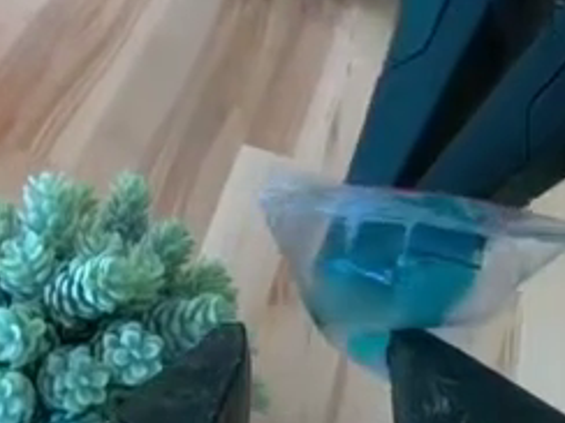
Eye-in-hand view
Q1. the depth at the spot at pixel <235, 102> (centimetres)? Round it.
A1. approx. 49 centimetres

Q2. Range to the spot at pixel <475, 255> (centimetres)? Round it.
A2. approx. 11 centimetres

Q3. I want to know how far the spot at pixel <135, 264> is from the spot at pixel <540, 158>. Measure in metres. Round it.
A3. approx. 0.16 metres

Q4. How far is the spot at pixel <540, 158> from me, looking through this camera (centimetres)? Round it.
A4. approx. 11 centimetres

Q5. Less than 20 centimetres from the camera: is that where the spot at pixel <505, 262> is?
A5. yes

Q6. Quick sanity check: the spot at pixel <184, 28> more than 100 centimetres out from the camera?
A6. no

